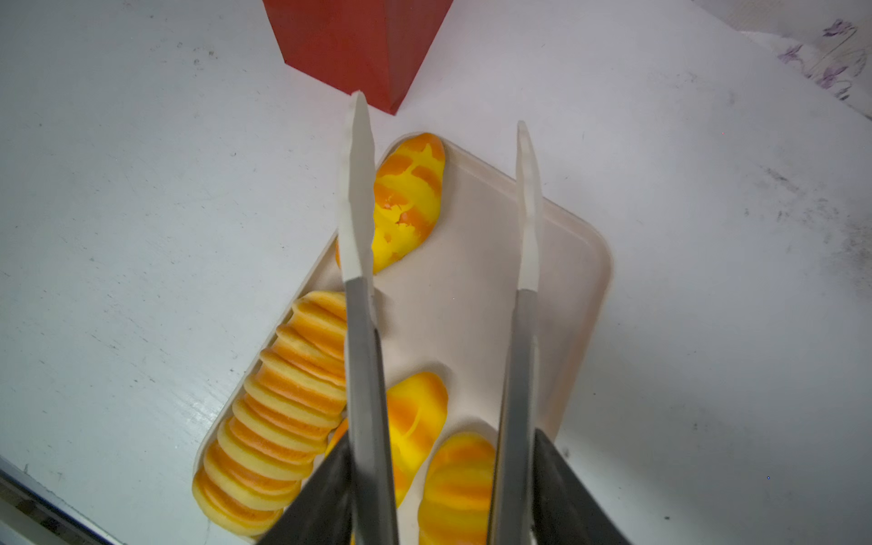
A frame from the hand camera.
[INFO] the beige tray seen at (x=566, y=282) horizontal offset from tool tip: right by 11cm
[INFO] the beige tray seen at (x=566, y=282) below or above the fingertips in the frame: above
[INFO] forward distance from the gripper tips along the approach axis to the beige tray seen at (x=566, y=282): 18cm
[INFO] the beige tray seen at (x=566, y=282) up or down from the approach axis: down
